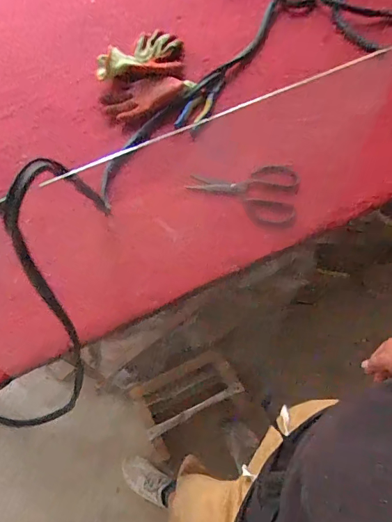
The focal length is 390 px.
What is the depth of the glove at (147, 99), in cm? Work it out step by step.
Edge pixels: (106, 113), (191, 81)
Physical size ≈ 20.8 cm
Apparent size = √((191 - 106)² + (113 - 81)²) = 91 px
Depth = focal length × physical size / apparent size = 390 × 20.8 / 91 = 89.1 cm
